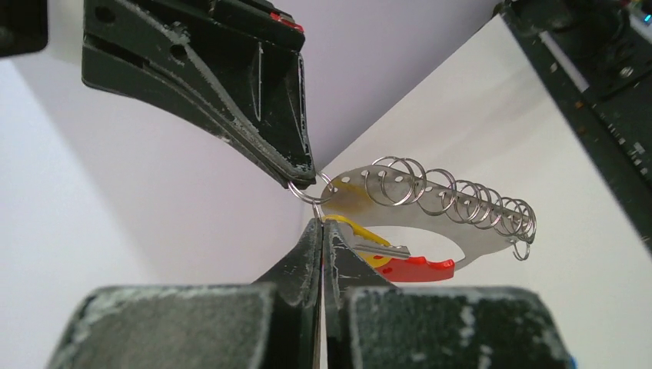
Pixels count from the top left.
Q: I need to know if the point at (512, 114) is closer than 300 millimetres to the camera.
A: no
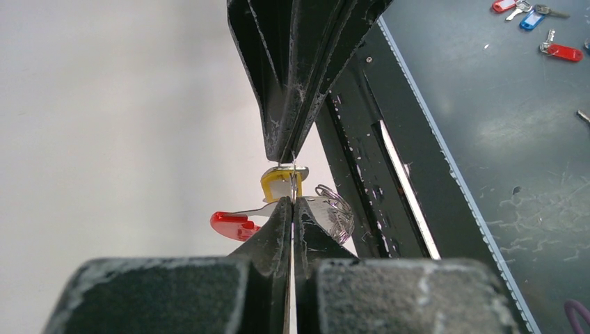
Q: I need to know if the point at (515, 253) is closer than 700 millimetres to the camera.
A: yes
